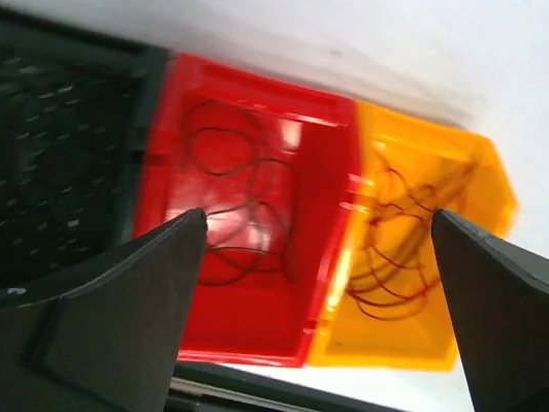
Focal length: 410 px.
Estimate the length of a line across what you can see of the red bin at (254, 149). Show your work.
Actual span ≈ 17.6 cm
Opposite edges: (198, 360), (276, 81)
Apparent span = √((276 − 198)² + (360 − 81)²) = 290 px
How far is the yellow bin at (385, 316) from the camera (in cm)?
29.7
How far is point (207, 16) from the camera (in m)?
0.261
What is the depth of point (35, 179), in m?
0.257
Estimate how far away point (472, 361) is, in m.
0.110
